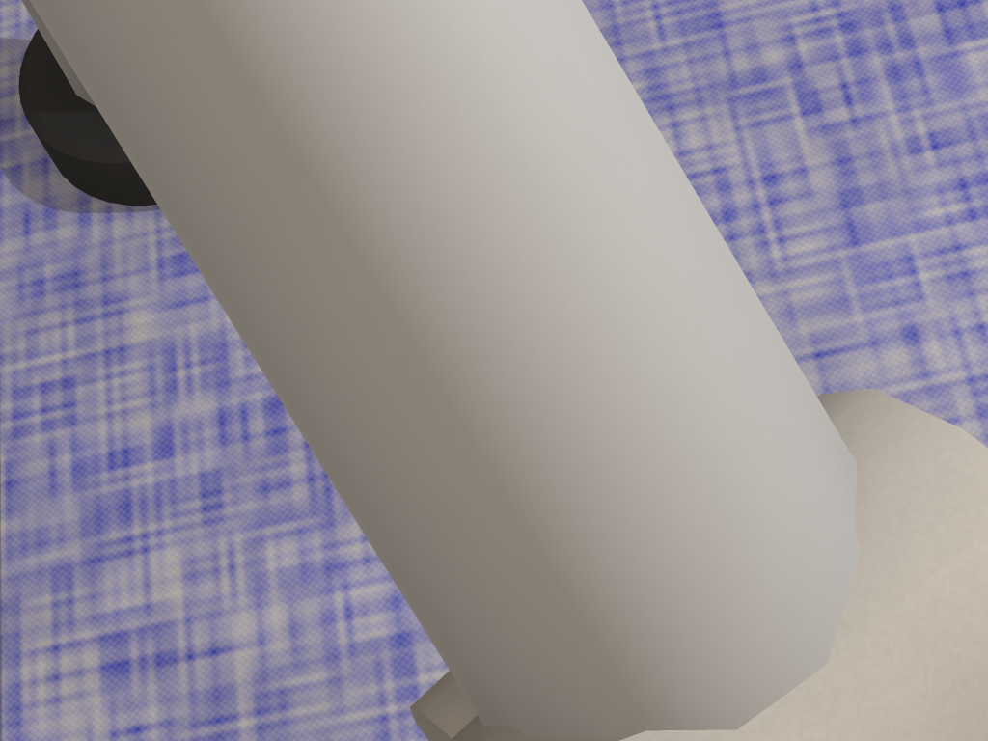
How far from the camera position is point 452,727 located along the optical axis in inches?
20.55

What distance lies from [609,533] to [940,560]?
38 millimetres

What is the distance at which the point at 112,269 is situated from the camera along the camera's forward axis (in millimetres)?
802

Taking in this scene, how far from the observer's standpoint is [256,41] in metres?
0.226

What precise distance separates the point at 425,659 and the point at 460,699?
0.167 metres

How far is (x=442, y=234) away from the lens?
0.747 feet

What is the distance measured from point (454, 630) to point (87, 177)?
23.04 inches

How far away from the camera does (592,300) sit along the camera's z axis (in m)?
0.231

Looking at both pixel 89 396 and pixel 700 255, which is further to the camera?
pixel 89 396

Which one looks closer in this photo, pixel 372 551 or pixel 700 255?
pixel 700 255

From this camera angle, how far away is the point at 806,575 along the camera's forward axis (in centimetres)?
23.8

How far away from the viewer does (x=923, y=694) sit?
23.4 centimetres

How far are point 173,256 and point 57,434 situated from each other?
81mm

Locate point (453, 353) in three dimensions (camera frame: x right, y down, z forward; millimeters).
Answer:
(-4, -2, 230)

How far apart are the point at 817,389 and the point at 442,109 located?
0.503 m

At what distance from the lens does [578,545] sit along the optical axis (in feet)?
0.764

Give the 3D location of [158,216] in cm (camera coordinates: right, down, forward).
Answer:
(-12.6, -5.8, 81.1)

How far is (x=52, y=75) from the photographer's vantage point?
811 millimetres

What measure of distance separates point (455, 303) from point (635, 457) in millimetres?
26

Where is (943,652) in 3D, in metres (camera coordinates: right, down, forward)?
(0.049, 0.031, 0.235)

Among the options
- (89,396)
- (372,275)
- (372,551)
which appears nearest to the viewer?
(372,275)

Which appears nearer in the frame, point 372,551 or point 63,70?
point 372,551

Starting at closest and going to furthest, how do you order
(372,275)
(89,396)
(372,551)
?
1. (372,275)
2. (372,551)
3. (89,396)
